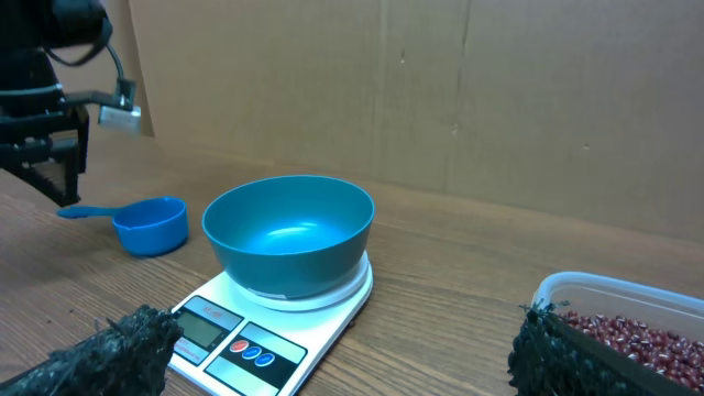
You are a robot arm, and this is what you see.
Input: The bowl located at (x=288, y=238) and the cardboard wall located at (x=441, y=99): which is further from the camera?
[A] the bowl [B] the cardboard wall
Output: B
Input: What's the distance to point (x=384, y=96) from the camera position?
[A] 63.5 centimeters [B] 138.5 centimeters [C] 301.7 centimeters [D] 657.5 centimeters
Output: A
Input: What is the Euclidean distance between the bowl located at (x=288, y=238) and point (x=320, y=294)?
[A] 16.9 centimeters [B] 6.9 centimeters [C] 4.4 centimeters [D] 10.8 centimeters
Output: D
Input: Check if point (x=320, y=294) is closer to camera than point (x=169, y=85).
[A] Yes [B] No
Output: A
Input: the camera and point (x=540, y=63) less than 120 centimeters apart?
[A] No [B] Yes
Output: B
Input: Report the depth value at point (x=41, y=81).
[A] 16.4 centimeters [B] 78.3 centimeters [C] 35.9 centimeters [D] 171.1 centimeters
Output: C
